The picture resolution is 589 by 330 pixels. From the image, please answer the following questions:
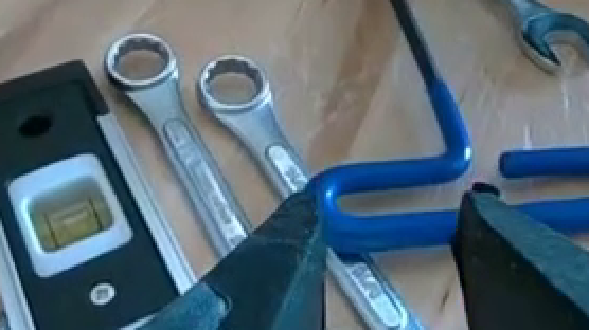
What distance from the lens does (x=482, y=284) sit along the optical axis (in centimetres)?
9.2

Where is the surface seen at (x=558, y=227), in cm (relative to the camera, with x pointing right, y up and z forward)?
(7.2, -1.7, 18.7)

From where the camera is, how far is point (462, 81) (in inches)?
8.91

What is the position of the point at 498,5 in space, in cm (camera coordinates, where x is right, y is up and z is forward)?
(7.8, 6.1, 25.3)

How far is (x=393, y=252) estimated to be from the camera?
18.4cm

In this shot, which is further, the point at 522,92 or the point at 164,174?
the point at 522,92

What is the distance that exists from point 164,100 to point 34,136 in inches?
1.57

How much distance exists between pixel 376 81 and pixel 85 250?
0.350 ft

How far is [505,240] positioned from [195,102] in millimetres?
146

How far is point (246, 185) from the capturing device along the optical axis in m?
0.196

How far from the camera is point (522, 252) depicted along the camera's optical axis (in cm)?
8.0

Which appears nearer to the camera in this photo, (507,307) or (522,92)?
(507,307)

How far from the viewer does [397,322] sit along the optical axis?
169 millimetres

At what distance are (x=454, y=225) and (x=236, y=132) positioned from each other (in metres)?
0.069

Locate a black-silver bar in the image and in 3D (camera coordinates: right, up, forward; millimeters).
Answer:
[66,208], at (-56, -10, 175)

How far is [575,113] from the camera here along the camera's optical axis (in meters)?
0.219

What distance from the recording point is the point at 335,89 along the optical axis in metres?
0.221

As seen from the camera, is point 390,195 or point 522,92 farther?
point 522,92
